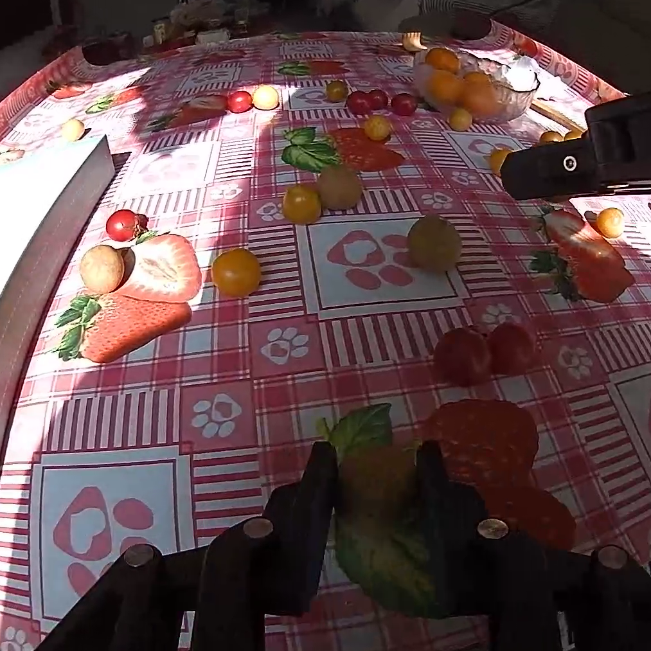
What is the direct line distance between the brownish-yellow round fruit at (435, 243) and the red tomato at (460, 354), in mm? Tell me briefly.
approx 58 mm
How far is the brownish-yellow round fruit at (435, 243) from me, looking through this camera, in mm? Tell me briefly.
About 174 mm.
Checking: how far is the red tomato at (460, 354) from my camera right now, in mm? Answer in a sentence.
That's 144 mm.
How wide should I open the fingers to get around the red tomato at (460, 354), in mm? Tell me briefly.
Looks like 21 mm.
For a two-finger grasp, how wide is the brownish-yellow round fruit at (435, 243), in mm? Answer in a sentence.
My estimate is 26 mm.
